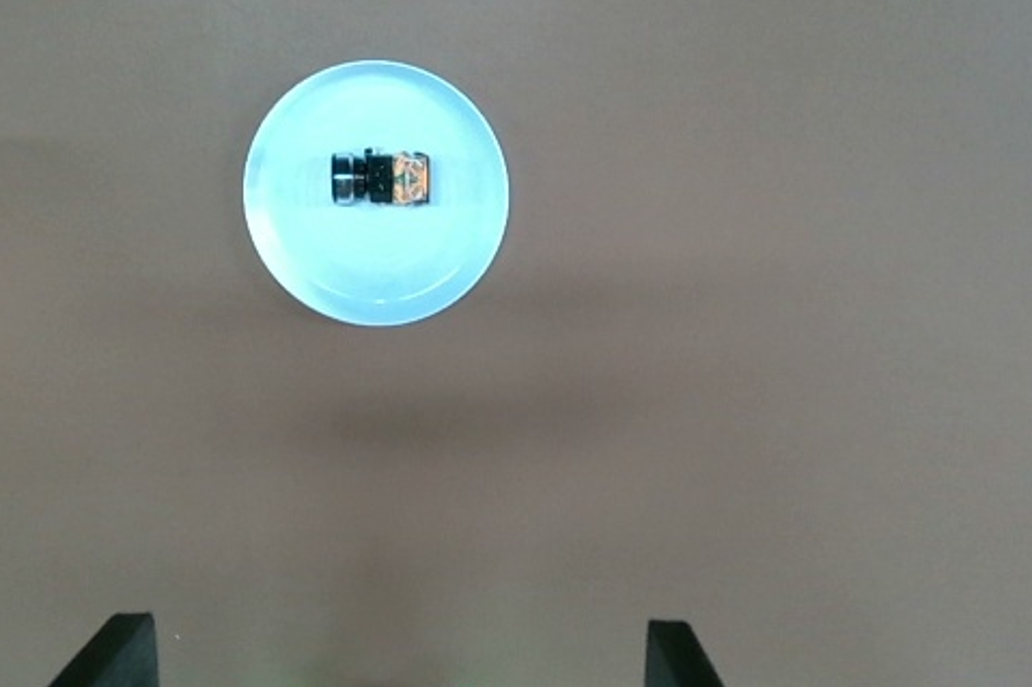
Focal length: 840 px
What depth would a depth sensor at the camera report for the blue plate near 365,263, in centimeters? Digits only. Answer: 61.2
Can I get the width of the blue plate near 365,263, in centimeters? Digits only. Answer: 18.4
